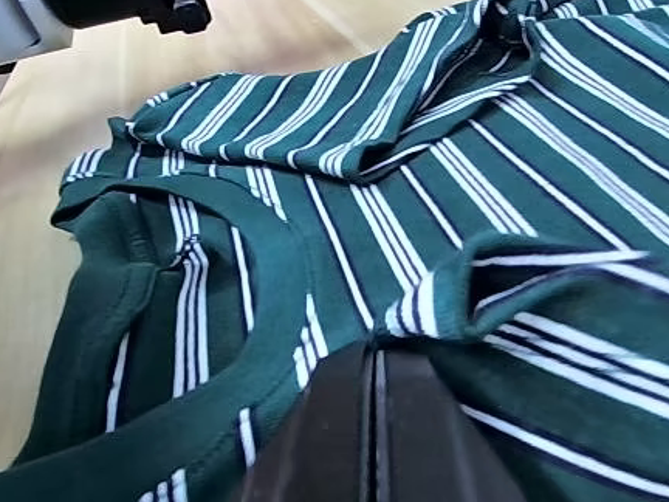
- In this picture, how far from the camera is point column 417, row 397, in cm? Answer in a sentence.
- The z-distance from the camera to point column 417, row 397 is 6.3 centimeters.
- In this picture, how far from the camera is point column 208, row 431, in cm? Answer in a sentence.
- The z-distance from the camera to point column 208, row 431 is 8.4 centimeters.
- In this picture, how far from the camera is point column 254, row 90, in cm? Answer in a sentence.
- The z-distance from the camera to point column 254, row 90 is 24.2 centimeters.
